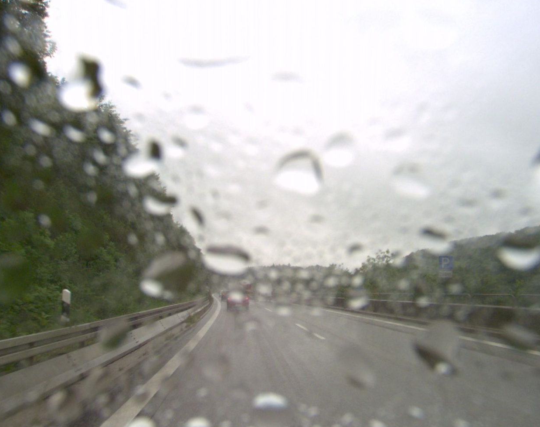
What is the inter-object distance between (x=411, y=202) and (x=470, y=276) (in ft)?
38.0

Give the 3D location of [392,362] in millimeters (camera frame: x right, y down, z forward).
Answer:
(2509, 3038, 8519)

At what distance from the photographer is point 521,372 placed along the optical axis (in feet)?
24.0

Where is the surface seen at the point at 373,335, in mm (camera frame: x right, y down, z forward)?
(7218, 8520, 29347)

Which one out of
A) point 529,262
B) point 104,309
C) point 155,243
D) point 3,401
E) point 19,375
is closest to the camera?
point 3,401

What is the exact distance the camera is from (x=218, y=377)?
6.98 m

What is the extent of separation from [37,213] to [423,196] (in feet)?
52.7

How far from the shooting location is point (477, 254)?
58.2 ft

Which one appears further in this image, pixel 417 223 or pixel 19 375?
pixel 417 223

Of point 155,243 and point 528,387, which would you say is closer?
point 528,387

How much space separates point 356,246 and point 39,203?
809 inches

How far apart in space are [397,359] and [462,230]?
10.8 metres

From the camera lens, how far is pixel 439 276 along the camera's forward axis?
1788 centimetres

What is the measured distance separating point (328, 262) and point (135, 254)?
53.5 ft

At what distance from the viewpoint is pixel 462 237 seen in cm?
1814

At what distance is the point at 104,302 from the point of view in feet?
46.0

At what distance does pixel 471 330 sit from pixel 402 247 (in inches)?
214

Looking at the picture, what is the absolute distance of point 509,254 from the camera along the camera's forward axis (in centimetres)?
1744

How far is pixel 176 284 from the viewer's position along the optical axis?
40915 mm

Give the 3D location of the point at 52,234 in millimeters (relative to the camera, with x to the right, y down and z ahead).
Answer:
(-10191, 991, 19240)

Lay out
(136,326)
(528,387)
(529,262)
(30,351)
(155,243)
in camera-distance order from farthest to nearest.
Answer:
(155,243) → (529,262) → (136,326) → (528,387) → (30,351)

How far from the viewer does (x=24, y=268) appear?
11.4 meters

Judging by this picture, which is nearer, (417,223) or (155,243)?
(417,223)
